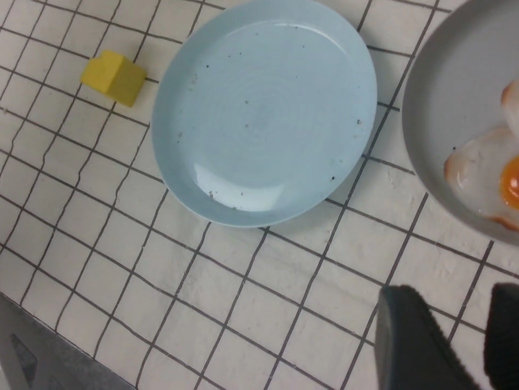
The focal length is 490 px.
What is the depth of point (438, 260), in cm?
32.2
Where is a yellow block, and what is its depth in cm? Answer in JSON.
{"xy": [112, 75], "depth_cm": 42.0}
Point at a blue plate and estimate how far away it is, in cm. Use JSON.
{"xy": [263, 115], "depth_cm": 39.3}
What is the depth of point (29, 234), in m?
0.463
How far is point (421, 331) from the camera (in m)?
0.088
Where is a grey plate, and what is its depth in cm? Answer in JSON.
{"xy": [481, 49], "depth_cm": 33.7}
